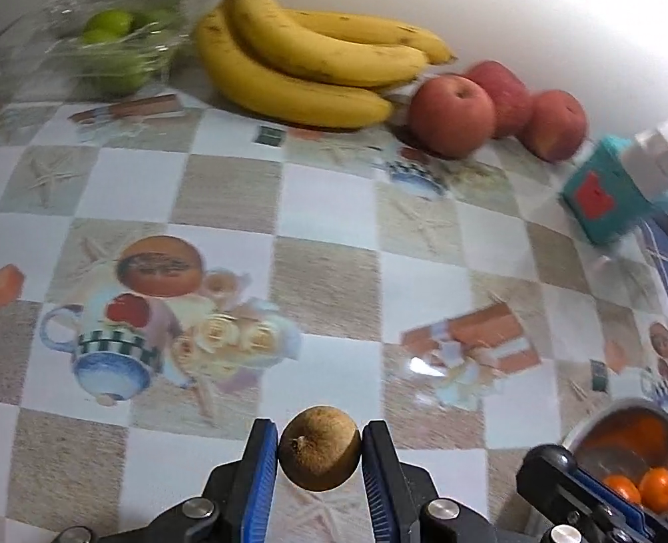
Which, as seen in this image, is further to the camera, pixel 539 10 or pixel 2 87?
pixel 539 10

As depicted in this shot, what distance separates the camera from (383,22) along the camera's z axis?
30.8 cm

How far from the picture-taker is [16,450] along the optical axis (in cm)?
15.0

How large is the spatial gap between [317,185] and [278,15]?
0.143 meters

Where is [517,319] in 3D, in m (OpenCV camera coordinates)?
(0.130, 0.031, 0.268)

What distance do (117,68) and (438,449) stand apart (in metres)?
0.356

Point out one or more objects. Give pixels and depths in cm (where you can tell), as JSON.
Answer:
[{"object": "clear bag", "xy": [118, 44]}, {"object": "teal container", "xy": [601, 198], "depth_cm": 32.2}, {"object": "small brown round fruit", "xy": [320, 449], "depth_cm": 10.7}, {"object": "patterned tablecloth", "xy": [341, 228], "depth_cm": 26.6}]

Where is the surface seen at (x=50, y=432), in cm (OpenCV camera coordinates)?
(-14.6, 7.8, 16.1)

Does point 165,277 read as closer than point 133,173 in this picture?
Yes

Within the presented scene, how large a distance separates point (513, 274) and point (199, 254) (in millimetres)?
221

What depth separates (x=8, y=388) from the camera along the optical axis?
0.164 m

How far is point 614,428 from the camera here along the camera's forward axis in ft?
0.744

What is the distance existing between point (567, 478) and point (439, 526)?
0.097m

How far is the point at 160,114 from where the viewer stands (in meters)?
0.288

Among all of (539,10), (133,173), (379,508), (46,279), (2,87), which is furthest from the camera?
(539,10)

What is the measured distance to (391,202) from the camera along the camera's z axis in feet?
0.951

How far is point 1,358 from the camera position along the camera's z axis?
171 mm

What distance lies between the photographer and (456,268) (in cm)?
27.5
